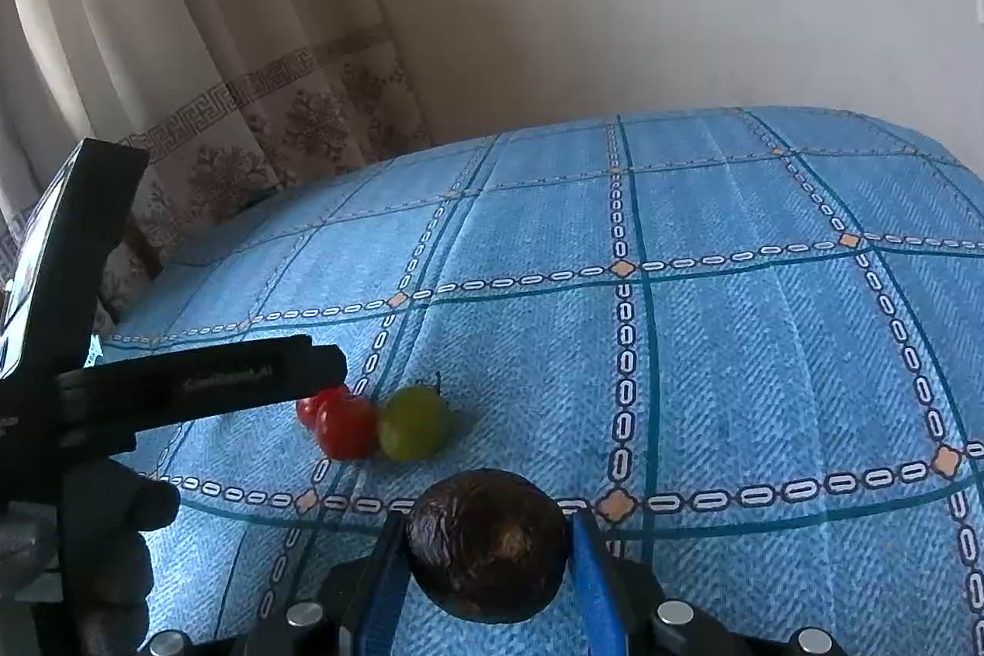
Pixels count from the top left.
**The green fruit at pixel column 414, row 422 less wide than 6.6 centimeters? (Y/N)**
Y.

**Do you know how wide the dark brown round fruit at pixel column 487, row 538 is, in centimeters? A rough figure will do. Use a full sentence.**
In reality, the dark brown round fruit at pixel column 487, row 538 is 4 centimeters wide.

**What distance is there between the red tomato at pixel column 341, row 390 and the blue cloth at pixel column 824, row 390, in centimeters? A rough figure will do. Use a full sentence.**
In the real scene, the red tomato at pixel column 341, row 390 and the blue cloth at pixel column 824, row 390 are separated by 19 centimeters, point to point.

